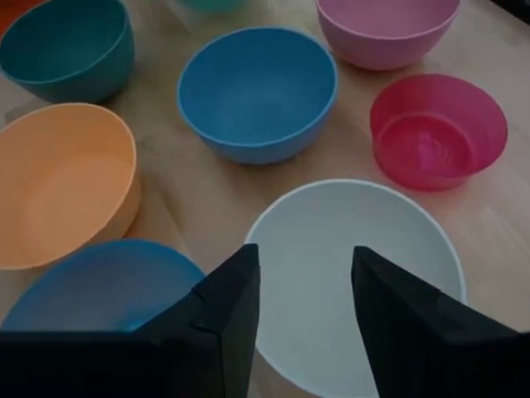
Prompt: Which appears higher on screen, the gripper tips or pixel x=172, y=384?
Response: The gripper tips are higher in the photo.

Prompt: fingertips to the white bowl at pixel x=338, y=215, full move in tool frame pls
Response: Using the gripper's own axes, the move from the fingertips to the white bowl at pixel x=338, y=215 is 45 millimetres to the right, 56 millimetres down and 172 millimetres forward.

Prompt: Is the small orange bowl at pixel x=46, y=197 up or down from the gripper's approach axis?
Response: In the tool frame, the vertical direction toward the small orange bowl at pixel x=46, y=197 is down.

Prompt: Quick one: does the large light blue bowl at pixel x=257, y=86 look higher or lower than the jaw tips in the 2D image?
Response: The large light blue bowl at pixel x=257, y=86 is higher in the 2D image.

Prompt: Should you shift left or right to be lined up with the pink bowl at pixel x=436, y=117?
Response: Right for the pink bowl at pixel x=436, y=117.

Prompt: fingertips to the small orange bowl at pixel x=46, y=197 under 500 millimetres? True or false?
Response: true

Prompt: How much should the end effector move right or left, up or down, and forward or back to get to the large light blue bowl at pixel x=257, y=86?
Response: Approximately 24 millimetres to the left, 34 millimetres up and 322 millimetres forward.

